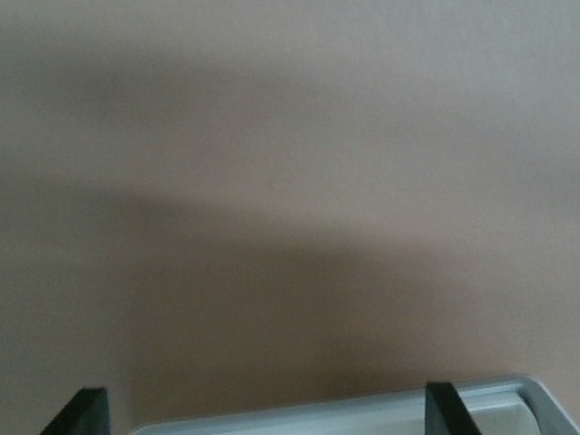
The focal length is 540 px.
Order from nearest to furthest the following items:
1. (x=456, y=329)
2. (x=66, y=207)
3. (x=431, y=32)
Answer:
(x=431, y=32), (x=66, y=207), (x=456, y=329)

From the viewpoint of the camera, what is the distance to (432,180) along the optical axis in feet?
1.068

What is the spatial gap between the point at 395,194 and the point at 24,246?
0.751ft

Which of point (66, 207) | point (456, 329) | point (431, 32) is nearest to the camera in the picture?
point (431, 32)

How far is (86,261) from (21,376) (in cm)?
9.5

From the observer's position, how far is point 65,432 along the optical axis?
0.418 ft

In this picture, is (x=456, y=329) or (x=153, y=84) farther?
(x=456, y=329)

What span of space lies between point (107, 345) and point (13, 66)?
7.10 inches

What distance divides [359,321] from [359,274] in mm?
34

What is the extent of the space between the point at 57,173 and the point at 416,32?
22.3 cm

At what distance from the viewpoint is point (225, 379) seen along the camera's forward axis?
0.366 m

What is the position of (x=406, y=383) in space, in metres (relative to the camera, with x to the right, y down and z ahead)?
(0.081, 0.114, 0.372)

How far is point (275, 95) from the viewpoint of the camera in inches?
12.04

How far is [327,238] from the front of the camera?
336 mm

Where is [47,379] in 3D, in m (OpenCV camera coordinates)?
(-0.160, 0.106, 0.360)

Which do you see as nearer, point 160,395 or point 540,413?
point 540,413

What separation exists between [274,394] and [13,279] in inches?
7.24

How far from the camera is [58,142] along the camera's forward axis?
310 millimetres

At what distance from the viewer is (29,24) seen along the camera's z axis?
288 mm

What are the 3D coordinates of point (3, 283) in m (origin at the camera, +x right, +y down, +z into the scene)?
(-0.178, 0.041, 0.337)

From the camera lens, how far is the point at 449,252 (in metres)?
0.341

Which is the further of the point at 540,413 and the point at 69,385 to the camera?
the point at 69,385

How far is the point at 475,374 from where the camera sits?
14.61 inches
